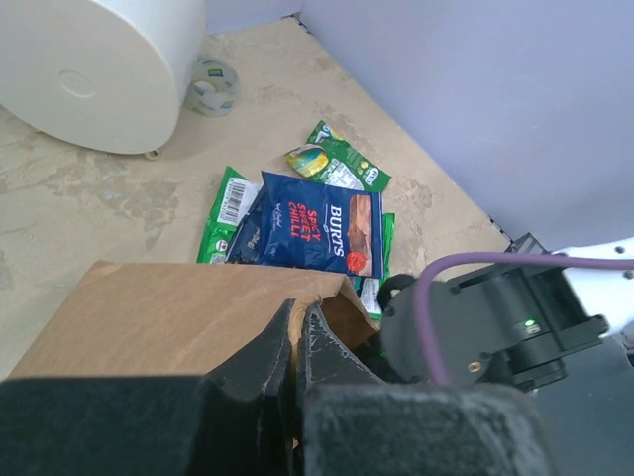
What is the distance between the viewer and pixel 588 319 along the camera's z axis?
0.242m

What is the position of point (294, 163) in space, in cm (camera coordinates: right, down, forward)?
(-4.5, -13.0, 64.2)

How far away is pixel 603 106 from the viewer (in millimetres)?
608

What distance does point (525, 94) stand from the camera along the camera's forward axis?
0.677 m

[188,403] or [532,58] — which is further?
[532,58]

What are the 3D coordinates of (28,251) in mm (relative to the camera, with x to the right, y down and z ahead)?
(-356, 12, 461)

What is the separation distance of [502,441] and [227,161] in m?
0.638

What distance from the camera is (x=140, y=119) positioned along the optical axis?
1.584ft

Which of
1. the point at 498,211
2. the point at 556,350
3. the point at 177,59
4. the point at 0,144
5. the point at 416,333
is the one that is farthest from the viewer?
the point at 498,211

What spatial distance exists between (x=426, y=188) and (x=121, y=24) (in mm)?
580

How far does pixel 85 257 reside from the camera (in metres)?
0.481

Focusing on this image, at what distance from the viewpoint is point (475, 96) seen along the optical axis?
29.01 inches

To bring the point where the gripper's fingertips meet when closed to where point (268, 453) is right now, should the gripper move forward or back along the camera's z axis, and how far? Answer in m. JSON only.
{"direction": "back", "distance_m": 0.091}

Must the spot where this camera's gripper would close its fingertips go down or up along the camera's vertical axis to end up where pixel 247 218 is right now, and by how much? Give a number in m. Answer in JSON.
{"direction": "up", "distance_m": 0.056}

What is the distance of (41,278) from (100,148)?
0.639 feet

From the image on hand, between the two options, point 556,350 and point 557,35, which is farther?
point 557,35

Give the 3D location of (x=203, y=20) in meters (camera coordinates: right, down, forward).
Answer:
(-0.163, -0.305, 0.526)

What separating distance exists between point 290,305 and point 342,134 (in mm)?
668

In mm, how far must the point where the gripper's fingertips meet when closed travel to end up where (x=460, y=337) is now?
93

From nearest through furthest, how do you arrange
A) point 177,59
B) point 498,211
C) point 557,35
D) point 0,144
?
point 177,59 → point 0,144 → point 557,35 → point 498,211

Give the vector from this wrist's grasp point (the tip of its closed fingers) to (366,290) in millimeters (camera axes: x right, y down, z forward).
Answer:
(74, 48, 428)

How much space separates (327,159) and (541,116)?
0.390 m

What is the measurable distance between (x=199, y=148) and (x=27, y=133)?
9.08 inches

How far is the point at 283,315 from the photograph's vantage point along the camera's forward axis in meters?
0.121

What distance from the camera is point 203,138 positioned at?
631 millimetres

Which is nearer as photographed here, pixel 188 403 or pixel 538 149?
pixel 188 403

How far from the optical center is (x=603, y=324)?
9.43 inches
